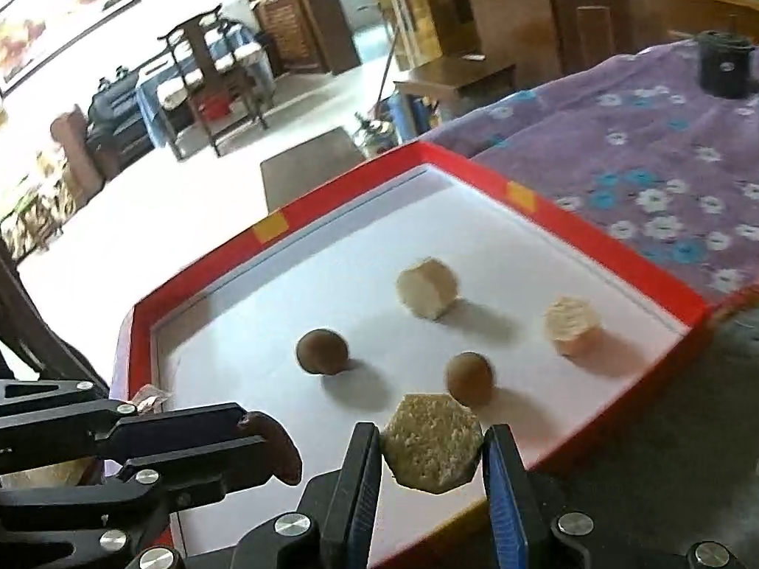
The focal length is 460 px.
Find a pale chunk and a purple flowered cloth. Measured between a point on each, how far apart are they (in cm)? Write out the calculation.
Pale chunk: pixel (433, 439), depth ≈ 11.2 cm
Purple flowered cloth: pixel (723, 193), depth ≈ 25.6 cm
Offset across the image ≈ 23.7 cm
Depth offset = 25.6 − 11.2 = 14.4 cm
Total distance = √(offset across the image² + depth offset²) = √(23.7² + 14.4²) = 27.7 cm
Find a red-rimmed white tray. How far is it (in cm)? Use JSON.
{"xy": [217, 336], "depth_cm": 27.6}
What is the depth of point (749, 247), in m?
0.221
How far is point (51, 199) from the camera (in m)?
2.946
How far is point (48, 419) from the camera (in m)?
0.114
